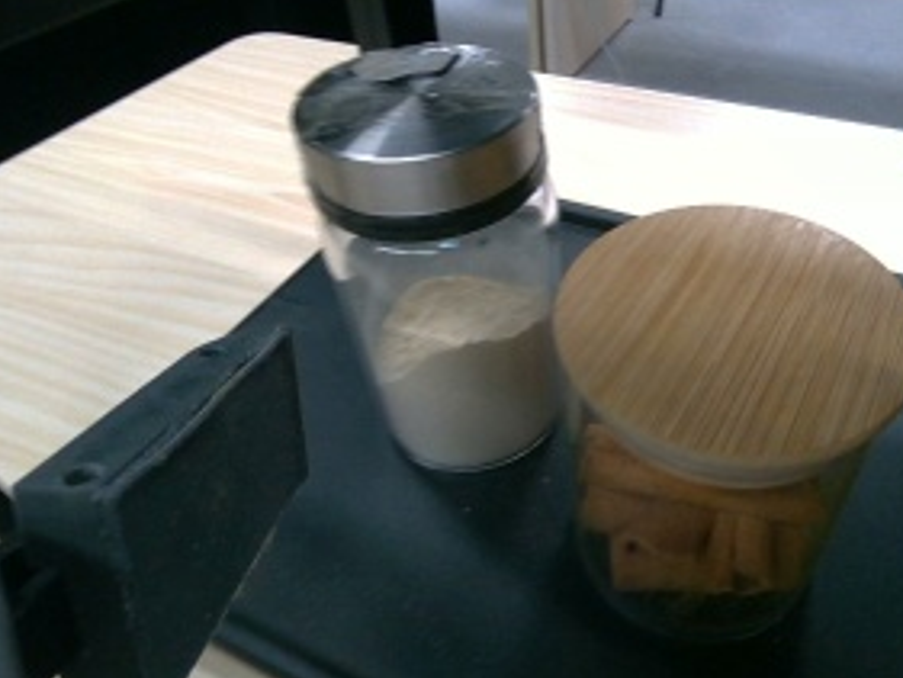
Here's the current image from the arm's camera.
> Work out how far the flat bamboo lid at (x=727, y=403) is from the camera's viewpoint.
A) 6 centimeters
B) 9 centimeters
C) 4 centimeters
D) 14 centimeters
D)
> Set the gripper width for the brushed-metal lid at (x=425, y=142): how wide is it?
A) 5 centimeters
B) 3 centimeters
A)
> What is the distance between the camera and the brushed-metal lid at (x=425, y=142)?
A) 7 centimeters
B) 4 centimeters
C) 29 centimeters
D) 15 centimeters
D)
